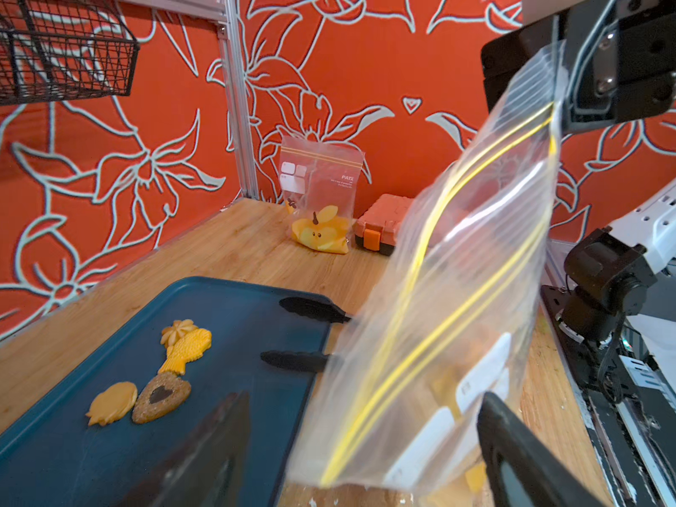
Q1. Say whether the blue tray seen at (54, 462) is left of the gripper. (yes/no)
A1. yes

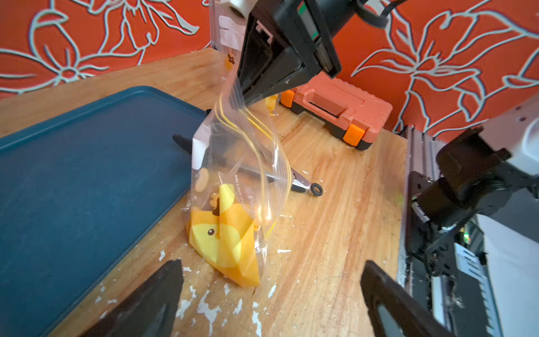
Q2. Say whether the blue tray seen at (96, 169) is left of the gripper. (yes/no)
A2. yes

